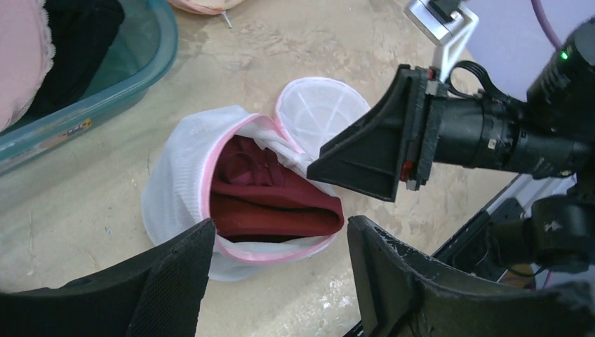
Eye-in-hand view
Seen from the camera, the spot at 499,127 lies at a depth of 22.0 cm.
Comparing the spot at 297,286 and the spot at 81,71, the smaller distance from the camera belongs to the spot at 81,71.
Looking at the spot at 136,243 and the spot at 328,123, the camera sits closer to the spot at 136,243.
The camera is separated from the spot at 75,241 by 27.6 cm.
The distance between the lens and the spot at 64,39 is 27.6 cm.
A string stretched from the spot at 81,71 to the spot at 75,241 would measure 15.9 cm.
